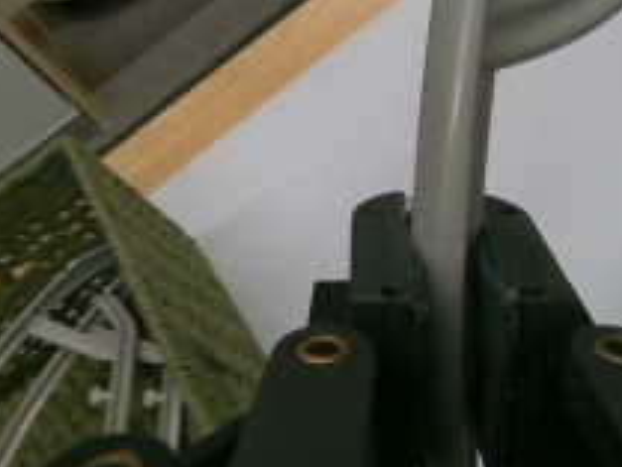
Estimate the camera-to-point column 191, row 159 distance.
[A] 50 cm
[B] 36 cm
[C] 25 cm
[A]
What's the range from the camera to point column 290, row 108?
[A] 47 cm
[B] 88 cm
[A]
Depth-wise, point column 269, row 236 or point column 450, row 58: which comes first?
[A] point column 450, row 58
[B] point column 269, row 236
[A]
